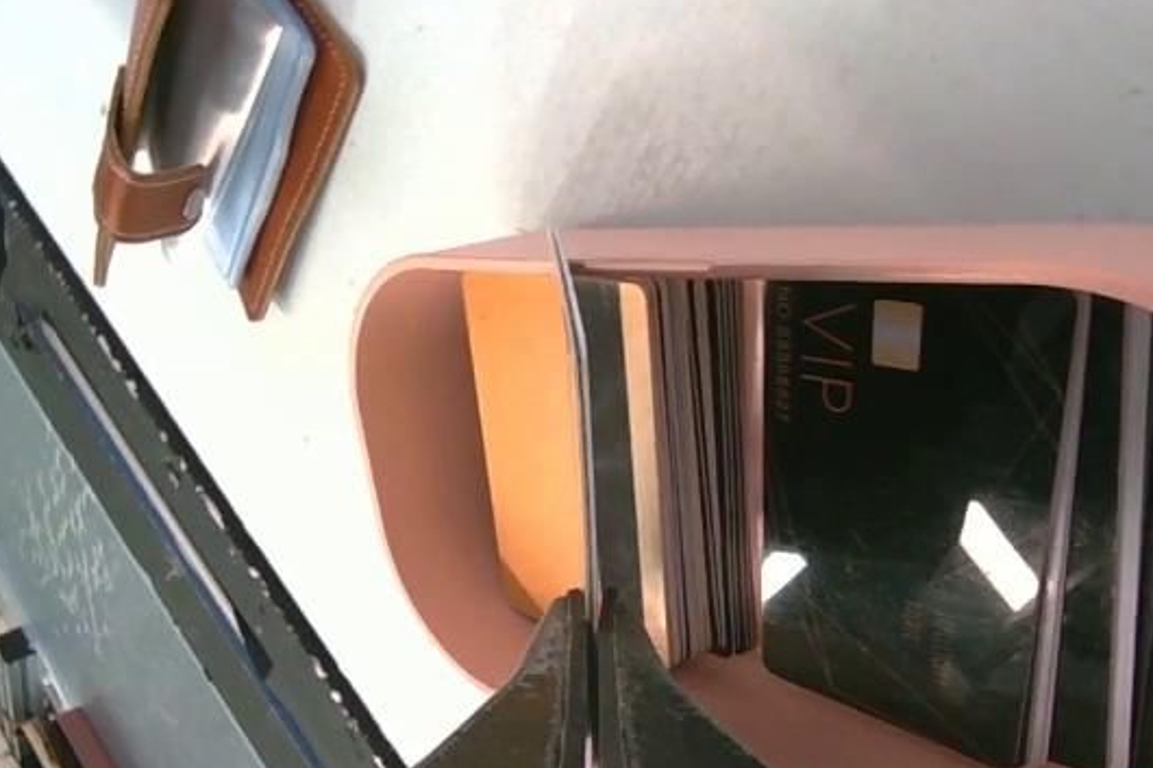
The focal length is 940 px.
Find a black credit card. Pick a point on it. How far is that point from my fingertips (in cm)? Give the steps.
Where the fingertips would meet: at (593, 618), depth ≈ 14.9 cm
Black credit card: at (912, 370), depth ≈ 15.3 cm
Forward = object depth − fingertip depth = 15.3 − 14.9 = 0.4 cm
Right of the fingertips ≈ 5.2 cm
Down from the fingertips ≈ -4.0 cm
Straight-line distance = √(forward² + right² + down²) = √(0.4² + 5.2² + (-4.0)²) = 6.6 cm
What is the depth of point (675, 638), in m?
0.20
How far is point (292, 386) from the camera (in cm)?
32.8
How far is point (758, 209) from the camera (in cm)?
17.6
